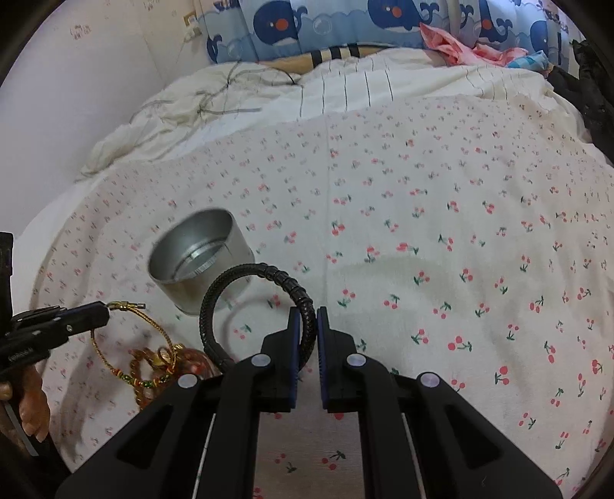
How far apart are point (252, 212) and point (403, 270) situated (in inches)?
7.66

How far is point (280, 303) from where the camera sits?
18.7cm

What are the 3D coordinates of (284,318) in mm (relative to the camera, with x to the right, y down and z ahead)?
(-18, 47, 178)

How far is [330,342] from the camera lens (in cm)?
9.1

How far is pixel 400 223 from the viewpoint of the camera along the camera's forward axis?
197mm

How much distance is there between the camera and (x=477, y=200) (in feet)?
0.615

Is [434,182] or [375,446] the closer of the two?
[375,446]

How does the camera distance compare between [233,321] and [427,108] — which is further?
[427,108]

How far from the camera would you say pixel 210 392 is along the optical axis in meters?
0.065

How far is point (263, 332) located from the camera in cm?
17.6

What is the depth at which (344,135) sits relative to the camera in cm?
33.4

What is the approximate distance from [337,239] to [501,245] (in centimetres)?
15.1

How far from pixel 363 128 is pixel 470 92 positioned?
345 millimetres

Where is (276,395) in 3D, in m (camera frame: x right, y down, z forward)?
(-0.010, 0.043, 0.064)

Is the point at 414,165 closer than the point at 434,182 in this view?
No

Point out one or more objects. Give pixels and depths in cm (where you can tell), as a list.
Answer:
- thin gold woven cord bracelet [127,306]
- black braided leather bangle [245,295]
- soft cherry-print bedsheet [441,238]: 17.5 cm

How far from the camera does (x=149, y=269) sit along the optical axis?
0.184 meters

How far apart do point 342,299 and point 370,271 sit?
3.1 cm
